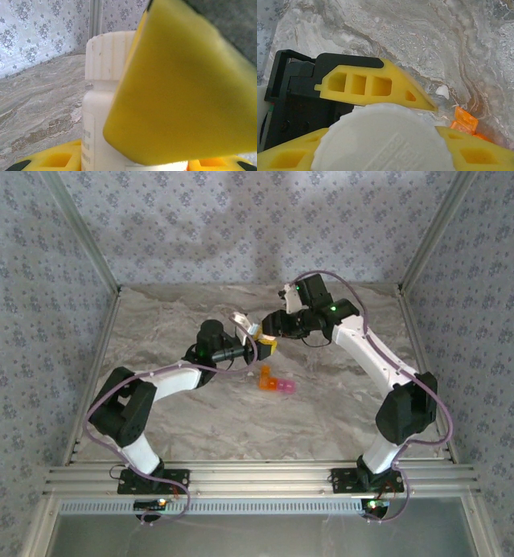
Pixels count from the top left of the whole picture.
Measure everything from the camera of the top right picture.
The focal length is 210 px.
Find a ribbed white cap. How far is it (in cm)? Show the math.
Pixel: (385, 150)
Opposite edges: (318, 145), (445, 145)
Size in pixels = 445 − 318 = 127 px
Real size ≈ 3.6 cm
Depth = focal length × real size / size in pixels = 210 × 3.6 / 127 = 6.0 cm
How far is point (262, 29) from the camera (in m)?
0.65
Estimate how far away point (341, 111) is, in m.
0.16
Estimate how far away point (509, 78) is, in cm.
26.1
